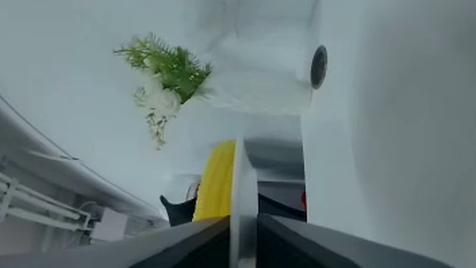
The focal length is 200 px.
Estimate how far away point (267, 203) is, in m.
0.77
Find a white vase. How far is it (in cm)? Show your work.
Position in the image: (233, 90)
Edges: (251, 113), (254, 71)
Apparent size = √((254 - 251)² + (113 - 71)²) = 42 px
Physical size ≈ 7.1 cm
Distance from the camera = focal length · physical size / apparent size = 200 · 7.1 / 42 = 33.8 cm
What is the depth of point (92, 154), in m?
1.20
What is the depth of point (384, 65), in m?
0.15
